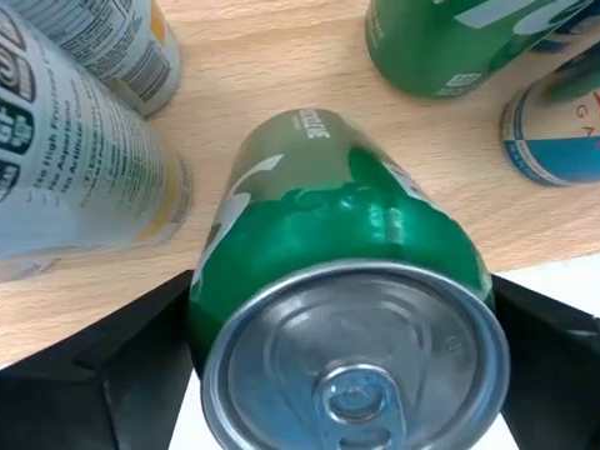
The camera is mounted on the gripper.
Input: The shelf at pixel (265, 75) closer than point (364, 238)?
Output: no
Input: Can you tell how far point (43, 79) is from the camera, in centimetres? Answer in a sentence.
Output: Point (43, 79) appears at a camera distance of 7.0 centimetres.
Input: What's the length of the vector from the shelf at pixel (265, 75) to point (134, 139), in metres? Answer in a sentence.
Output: The direct distance between the shelf at pixel (265, 75) and point (134, 139) works out to 0.097 metres.
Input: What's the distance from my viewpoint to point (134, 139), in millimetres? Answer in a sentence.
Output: Point (134, 139) has a depth from the camera of 114 millimetres.
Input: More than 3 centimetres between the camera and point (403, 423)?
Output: yes
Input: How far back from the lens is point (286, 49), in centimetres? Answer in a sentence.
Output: The camera sees point (286, 49) at a depth of 19.4 centimetres.
